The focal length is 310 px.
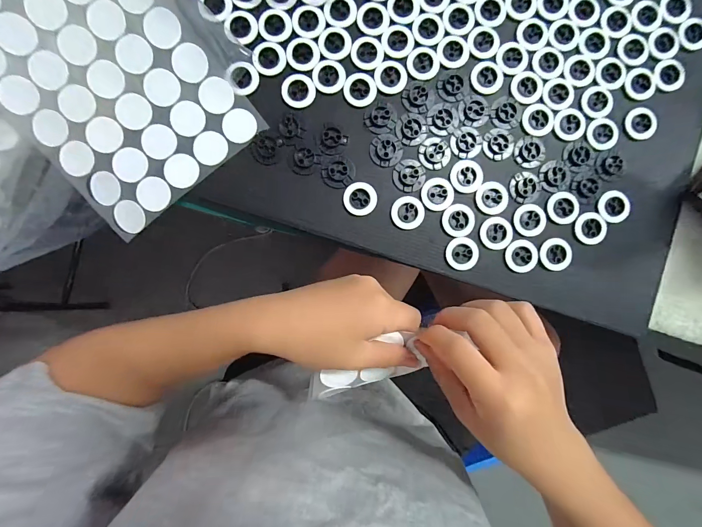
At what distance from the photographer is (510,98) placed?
0.907 feet

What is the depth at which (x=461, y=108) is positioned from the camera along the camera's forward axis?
0.900 feet

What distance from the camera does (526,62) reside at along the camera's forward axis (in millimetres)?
277

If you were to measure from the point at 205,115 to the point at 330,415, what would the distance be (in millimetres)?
291

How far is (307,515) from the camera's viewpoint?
19.6cm

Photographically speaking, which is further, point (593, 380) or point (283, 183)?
point (593, 380)

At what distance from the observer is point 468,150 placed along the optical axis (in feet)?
0.90

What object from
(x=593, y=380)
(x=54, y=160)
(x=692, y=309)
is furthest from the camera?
(x=593, y=380)

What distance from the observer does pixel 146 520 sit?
166 mm

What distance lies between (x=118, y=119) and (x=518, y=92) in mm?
338

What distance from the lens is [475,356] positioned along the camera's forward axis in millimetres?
186

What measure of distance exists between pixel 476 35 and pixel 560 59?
0.08 meters

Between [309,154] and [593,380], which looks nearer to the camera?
[309,154]

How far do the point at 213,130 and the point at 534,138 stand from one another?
27.7 centimetres

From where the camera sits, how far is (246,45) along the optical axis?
0.26 m

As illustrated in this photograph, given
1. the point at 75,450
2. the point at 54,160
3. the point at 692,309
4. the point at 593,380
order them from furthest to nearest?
1. the point at 593,380
2. the point at 692,309
3. the point at 54,160
4. the point at 75,450

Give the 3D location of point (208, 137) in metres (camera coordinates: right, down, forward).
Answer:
(-0.119, -0.105, 0.262)

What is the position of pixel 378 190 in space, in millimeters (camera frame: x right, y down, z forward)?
(24, -62, 271)

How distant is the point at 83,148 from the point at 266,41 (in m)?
0.17

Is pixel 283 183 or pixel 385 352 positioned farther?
pixel 283 183

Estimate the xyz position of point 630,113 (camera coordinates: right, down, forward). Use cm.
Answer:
(25.0, -13.3, 28.1)

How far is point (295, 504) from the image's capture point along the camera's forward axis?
199mm

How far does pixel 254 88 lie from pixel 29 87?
170 mm
